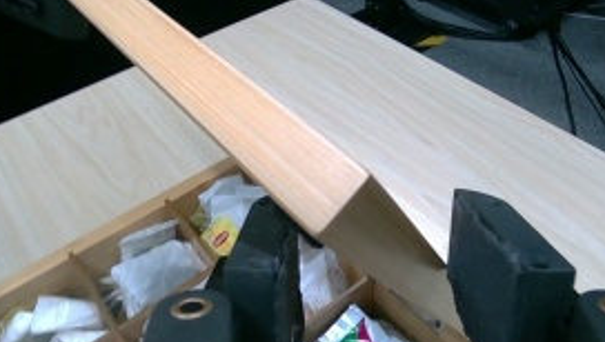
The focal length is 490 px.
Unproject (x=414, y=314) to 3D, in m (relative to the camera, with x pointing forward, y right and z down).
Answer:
(0.270, 0.065, 0.083)

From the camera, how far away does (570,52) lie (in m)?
1.676

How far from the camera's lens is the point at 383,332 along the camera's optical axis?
28.0cm

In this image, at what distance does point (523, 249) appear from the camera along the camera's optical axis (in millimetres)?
71

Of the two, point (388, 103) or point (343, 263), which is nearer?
point (343, 263)

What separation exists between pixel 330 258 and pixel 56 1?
20.5cm

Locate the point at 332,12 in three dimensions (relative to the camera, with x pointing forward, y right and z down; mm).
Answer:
(677, 43, -219)

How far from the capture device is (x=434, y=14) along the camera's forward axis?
1.884 m

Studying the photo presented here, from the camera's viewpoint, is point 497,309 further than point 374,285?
No

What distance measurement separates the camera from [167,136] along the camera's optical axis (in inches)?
20.19

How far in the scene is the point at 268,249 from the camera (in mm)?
74

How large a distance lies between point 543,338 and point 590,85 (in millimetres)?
1751

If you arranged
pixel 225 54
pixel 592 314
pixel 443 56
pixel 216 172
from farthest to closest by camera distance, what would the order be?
1. pixel 443 56
2. pixel 225 54
3. pixel 216 172
4. pixel 592 314

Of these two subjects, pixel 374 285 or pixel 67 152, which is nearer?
pixel 374 285

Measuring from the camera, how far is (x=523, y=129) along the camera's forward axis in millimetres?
483

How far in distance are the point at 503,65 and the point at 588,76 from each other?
0.914 ft

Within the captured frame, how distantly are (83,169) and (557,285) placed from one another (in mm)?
489

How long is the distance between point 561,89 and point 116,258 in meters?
1.583

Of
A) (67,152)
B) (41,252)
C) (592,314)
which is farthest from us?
(67,152)

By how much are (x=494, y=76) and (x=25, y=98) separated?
1.359 meters

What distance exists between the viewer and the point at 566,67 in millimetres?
1621

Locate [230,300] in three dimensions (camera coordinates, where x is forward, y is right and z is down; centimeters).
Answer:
(6.9, -1.0, 1.9)

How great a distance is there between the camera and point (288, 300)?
76mm
